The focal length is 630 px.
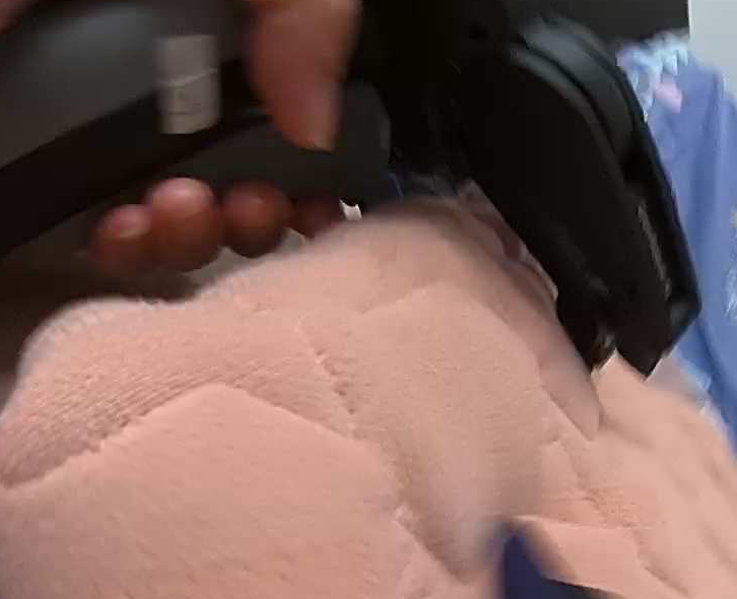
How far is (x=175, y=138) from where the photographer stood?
0.100 m

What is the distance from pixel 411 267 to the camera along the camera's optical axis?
11.7 cm

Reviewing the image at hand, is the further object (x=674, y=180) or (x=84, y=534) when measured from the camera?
(x=674, y=180)

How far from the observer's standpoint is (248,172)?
0.377 ft

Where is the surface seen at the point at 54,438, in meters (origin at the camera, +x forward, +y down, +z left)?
(0.069, 0.017, 0.039)

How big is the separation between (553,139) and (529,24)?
0.078ft

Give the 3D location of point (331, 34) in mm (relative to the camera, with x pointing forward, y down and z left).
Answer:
(105, -48, 6)

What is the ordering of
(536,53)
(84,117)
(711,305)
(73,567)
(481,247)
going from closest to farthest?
1. (73,567)
2. (84,117)
3. (536,53)
4. (481,247)
5. (711,305)

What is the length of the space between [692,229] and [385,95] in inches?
45.01

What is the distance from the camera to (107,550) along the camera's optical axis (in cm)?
6.6

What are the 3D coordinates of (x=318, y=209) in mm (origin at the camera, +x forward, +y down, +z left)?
(128, -19, 10)

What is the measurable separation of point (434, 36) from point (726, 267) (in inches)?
45.50

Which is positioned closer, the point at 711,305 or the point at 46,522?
the point at 46,522

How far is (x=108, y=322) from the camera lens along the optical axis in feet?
0.264

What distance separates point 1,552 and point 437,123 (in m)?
0.116

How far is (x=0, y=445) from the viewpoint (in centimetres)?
6.9

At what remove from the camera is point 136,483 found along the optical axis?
0.227 ft

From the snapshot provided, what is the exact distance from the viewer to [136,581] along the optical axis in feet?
0.214

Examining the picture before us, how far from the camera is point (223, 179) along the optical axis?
112mm

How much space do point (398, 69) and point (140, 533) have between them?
0.104 m

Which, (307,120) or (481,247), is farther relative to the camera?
(481,247)

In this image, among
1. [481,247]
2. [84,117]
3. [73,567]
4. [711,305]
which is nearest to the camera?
[73,567]

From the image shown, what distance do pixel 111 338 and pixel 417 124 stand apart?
83 millimetres
